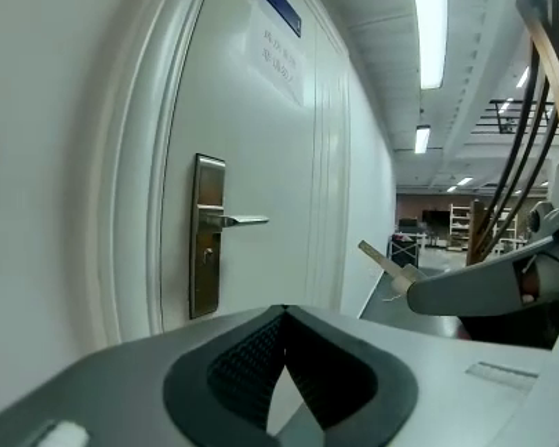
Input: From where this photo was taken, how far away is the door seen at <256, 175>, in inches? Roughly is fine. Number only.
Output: 20
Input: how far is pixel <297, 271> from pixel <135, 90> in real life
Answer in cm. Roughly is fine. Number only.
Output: 66
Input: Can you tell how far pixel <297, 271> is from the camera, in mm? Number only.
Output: 716
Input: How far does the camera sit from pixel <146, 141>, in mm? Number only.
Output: 271
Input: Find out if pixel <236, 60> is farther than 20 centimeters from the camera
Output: Yes.
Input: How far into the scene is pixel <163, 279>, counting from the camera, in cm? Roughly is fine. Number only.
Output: 33
